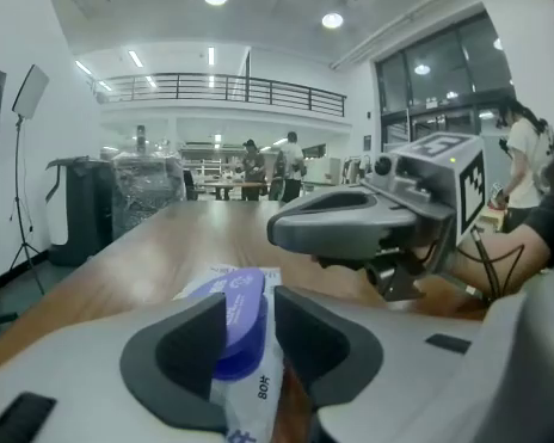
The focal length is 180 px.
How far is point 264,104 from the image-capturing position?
14.330 ft

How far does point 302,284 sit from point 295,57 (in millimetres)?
6798

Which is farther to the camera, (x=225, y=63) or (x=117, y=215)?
(x=225, y=63)

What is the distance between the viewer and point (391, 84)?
409.3 centimetres

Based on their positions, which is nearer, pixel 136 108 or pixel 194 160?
pixel 136 108

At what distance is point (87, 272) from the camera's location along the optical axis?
6.99 inches

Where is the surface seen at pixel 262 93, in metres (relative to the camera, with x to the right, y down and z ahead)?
(-0.328, -3.702, 4.477)

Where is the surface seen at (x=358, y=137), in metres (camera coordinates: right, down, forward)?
(2.615, -2.528, 5.141)

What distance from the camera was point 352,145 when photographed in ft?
17.794

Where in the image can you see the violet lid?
(246,318)

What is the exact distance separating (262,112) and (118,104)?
3.862m

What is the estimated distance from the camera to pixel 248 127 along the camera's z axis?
15.819 feet

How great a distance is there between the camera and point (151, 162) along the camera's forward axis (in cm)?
103.7

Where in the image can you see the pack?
(248, 438)

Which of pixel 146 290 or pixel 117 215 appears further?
pixel 117 215

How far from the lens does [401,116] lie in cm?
414.4

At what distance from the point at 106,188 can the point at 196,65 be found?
5.439 meters

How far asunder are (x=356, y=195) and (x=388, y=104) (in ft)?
20.684

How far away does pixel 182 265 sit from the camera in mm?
264
